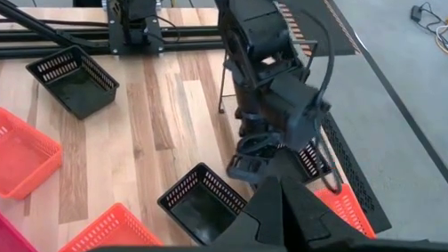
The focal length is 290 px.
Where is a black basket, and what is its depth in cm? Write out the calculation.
Position in the image: (69, 74)
Endpoints: (56, 97), (93, 60)
Size in pixels = sqrt((93 - 56)**2 + (97 - 60)**2) = 52 px
Physical size ~ 11.4 cm
Depth = focal length * physical size / size in pixels = 290 * 11.4 / 52 = 63.6 cm
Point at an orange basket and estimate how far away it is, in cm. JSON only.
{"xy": [8, 154], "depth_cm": 53.7}
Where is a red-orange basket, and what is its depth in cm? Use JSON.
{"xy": [342, 203], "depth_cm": 53.6}
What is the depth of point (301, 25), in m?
2.392
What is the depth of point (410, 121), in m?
2.046
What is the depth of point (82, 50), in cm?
64.8
